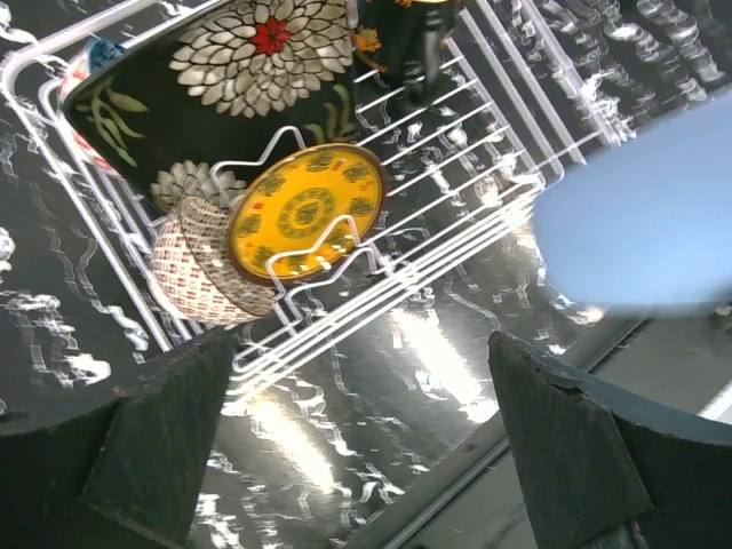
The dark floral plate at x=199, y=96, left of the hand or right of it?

I'd say left.

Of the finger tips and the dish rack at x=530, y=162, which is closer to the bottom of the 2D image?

The finger tips are closer to the bottom edge than the dish rack at x=530, y=162.

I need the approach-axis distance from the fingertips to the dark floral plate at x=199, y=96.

The dark floral plate at x=199, y=96: 22.4 centimeters.

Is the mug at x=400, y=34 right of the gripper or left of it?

right

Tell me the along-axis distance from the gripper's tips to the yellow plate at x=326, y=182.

Approx. 21.9 centimeters.

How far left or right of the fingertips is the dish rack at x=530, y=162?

Looks like 18.0 centimeters to the right.

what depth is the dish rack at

49.3 centimeters, roughly.

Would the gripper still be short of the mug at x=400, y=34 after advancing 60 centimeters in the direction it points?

no

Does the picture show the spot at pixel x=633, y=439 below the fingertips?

Yes.

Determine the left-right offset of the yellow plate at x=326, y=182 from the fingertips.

It comes to 3.4 centimeters to the left.

